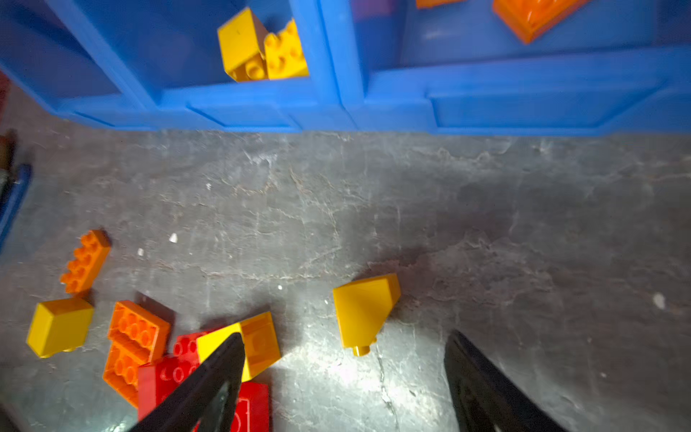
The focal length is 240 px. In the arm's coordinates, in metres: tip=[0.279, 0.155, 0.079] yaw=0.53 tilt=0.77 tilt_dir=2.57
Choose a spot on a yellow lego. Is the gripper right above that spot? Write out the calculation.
Yellow lego: at (365, 299)
Spot straight below the gripper: (364, 327)
Offset right in the image ≈ 0.002 m
Offset up in the image ≈ 0.013 m
Image right, in the arm's axes = (cos(yaw), sin(yaw)) = (cos(0.53), sin(0.53)) = (0.863, 0.506)
Image up, in the arm's axes = (-sin(yaw), cos(yaw)) = (-0.506, 0.863)
Move = offset right × image right + offset up × image up = 0.002 × (0.863, 0.506) + 0.013 × (-0.506, 0.863) = (-0.005, 0.012) m
Goal = tip + move = (0.279, 0.155) + (-0.005, 0.012) = (0.274, 0.167) m
Length of the move = √((-0.005)² + 0.012²) = 0.013 m
Lined up (within 0.02 m)? 0.013 < 0.02, so yes
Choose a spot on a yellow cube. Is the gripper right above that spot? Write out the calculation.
Yellow cube: at (255, 329)
Spot straight below the gripper: (364, 327)
Offset right in the image ≈ -0.079 m
Offset up in the image ≈ -0.010 m
Image right, in the arm's axes = (cos(yaw), sin(yaw)) = (cos(0.53), sin(0.53)) = (0.863, 0.506)
Image up, in the arm's axes = (-sin(yaw), cos(yaw)) = (-0.506, 0.863)
Move = offset right × image right + offset up × image up = -0.079 × (0.863, 0.506) + (-0.010) × (-0.506, 0.863) = (-0.063, -0.049) m
Goal = tip + move = (0.279, 0.155) + (-0.063, -0.049) = (0.216, 0.106) m
Length of the move = √((-0.063)² + (-0.049)²) = 0.080 m
Lined up (within 0.02 m)? 0.080 ≥ 0.02, so no
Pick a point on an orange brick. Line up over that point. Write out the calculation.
Orange brick: at (85, 267)
Spot straight below the gripper: (364, 327)
Offset right in the image ≈ -0.316 m
Offset up in the image ≈ 0.026 m
Image right, in the arm's axes = (cos(yaw), sin(yaw)) = (cos(0.53), sin(0.53)) = (0.863, 0.506)
Image up, in the arm's axes = (-sin(yaw), cos(yaw)) = (-0.506, 0.863)
Move = offset right × image right + offset up × image up = -0.316 × (0.863, 0.506) + 0.026 × (-0.506, 0.863) = (-0.286, -0.137) m
Goal = tip + move = (0.279, 0.155) + (-0.286, -0.137) = (-0.007, 0.018) m
Length of the move = √((-0.286)² + (-0.137)²) = 0.317 m
Lined up before the move (within 0.02 m)? 0.317 ≥ 0.02, so no
